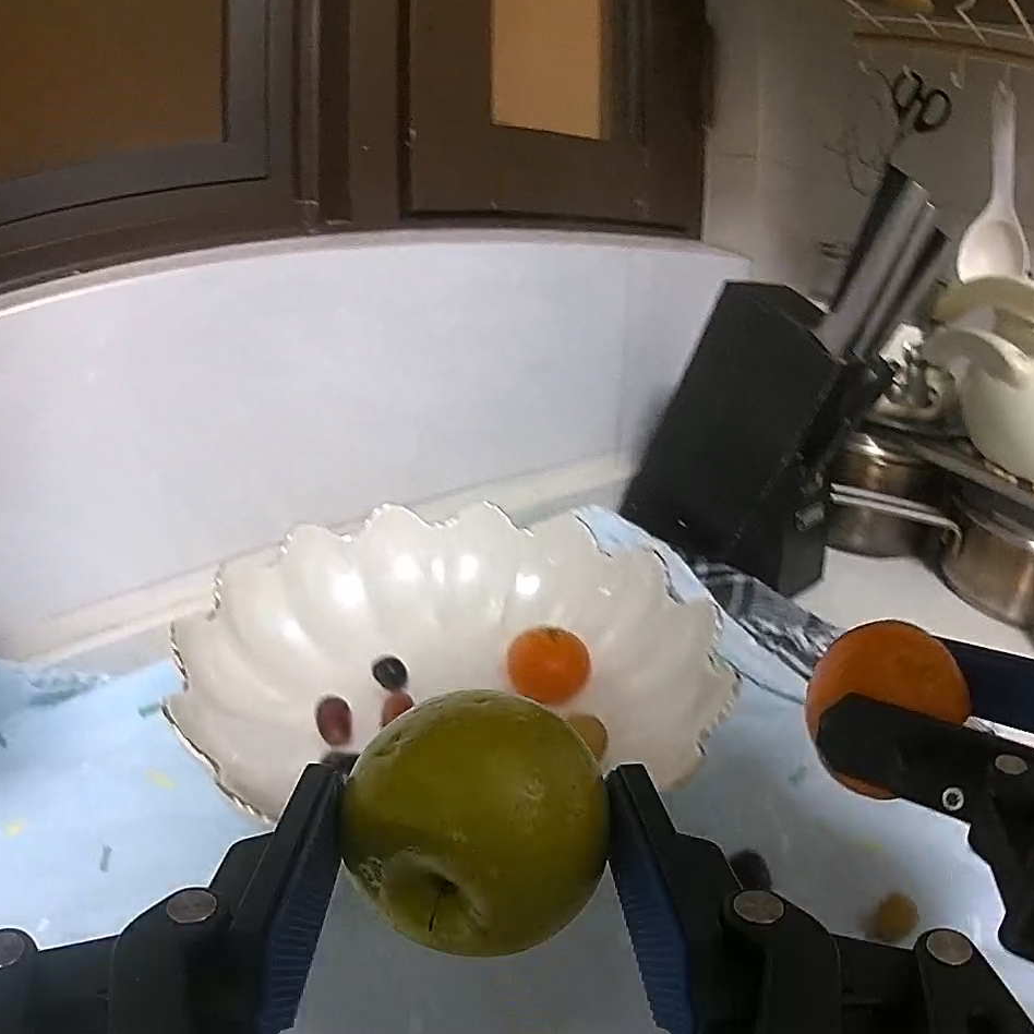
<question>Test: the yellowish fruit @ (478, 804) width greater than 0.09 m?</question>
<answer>no</answer>
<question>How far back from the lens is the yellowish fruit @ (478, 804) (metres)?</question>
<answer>around 0.100 m</answer>
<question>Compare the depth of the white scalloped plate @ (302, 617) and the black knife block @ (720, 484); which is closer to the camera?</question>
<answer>the white scalloped plate</answer>
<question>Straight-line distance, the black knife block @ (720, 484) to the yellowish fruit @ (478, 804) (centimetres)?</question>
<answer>around 44.2 cm</answer>
